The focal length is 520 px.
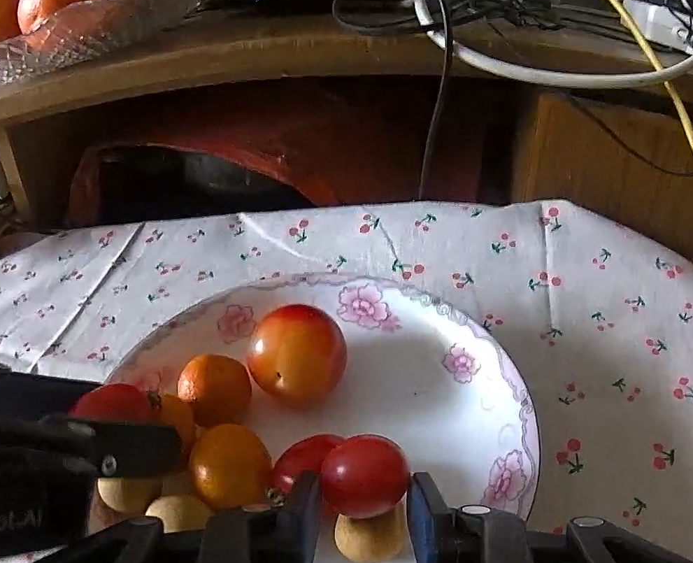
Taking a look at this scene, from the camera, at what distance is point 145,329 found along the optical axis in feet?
0.92

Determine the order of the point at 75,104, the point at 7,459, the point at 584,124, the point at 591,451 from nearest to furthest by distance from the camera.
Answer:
the point at 7,459 < the point at 591,451 < the point at 584,124 < the point at 75,104

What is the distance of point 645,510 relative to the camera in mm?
167

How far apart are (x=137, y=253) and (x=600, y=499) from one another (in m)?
0.31

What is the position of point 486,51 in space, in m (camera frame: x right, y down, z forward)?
(0.073, -0.127, 0.257)

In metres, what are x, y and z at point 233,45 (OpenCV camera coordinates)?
(-0.064, -0.137, 0.273)

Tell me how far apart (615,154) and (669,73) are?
2.39 inches

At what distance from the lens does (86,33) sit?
27.0 cm

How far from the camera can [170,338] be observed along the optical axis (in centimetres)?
22.7

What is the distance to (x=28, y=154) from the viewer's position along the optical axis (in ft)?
1.20

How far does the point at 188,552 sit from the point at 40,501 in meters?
0.03

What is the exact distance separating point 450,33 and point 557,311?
0.15 m

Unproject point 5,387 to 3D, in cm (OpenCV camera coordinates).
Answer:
(-11.4, 3.1, 14.4)

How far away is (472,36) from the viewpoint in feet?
0.84

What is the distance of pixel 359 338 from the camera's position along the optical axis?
239 millimetres

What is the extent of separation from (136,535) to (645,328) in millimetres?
253

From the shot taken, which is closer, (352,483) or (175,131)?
(352,483)

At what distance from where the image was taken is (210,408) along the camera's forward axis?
19.5 centimetres

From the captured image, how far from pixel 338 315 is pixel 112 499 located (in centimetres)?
13.1

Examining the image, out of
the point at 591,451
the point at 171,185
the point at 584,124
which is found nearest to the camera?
the point at 591,451

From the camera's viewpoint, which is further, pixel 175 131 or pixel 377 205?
pixel 175 131

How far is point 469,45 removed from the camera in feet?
0.84

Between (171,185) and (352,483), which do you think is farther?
(171,185)
